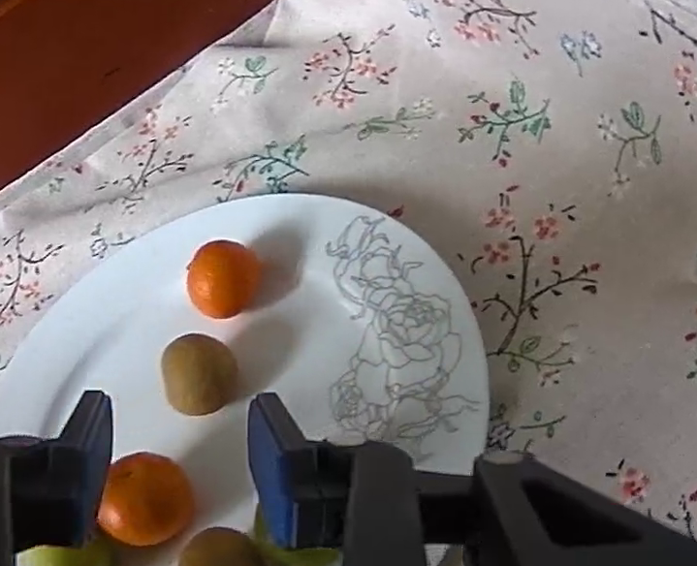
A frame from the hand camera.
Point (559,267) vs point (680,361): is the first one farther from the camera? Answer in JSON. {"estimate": true}
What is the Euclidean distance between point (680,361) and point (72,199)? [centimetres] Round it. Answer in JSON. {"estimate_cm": 31}
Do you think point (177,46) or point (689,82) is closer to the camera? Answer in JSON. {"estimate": "point (689,82)"}
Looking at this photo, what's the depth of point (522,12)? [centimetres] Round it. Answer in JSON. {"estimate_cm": 25}
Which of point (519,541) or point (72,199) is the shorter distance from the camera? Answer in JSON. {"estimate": "point (519,541)"}
